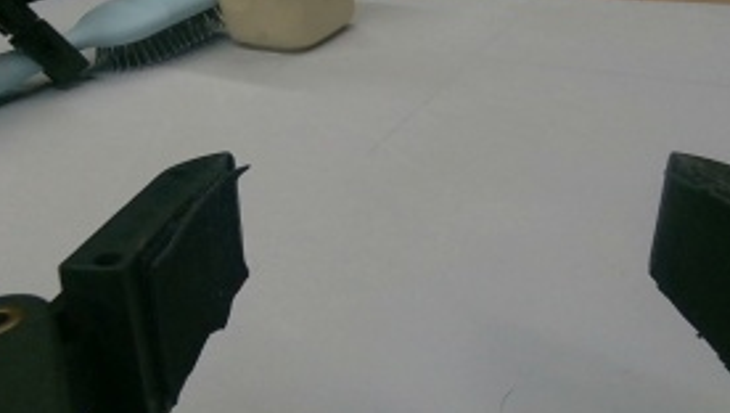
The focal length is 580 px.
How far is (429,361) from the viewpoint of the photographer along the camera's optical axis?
0.178 metres

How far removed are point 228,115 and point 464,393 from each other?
0.229 meters

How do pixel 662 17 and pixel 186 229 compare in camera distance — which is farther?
pixel 662 17

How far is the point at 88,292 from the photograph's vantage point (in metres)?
0.067

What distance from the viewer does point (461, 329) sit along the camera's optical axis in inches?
7.34

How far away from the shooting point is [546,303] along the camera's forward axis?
19.1cm

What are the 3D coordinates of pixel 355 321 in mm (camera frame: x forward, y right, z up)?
(195, -3, -38)

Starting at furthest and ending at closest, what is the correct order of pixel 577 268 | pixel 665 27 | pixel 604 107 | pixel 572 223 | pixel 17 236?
pixel 665 27, pixel 604 107, pixel 17 236, pixel 572 223, pixel 577 268

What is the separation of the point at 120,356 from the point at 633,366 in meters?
0.148

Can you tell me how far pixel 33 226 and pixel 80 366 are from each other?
0.745 ft

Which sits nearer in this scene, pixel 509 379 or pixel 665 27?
pixel 509 379

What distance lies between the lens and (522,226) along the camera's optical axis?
224mm

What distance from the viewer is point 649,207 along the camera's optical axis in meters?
0.224

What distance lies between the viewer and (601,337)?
17.7 cm

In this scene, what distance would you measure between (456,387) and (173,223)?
0.117m

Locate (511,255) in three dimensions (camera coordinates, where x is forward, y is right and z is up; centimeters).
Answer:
(21.1, 5.5, -1.8)

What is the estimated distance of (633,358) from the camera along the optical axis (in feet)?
0.554

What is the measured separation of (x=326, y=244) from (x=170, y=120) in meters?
0.162

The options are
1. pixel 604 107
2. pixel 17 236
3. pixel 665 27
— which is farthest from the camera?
pixel 665 27

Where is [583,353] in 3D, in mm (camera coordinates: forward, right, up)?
(173, 66, -44)

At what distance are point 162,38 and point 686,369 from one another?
15.51 inches

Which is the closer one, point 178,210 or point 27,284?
point 178,210

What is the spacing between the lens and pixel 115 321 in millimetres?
68
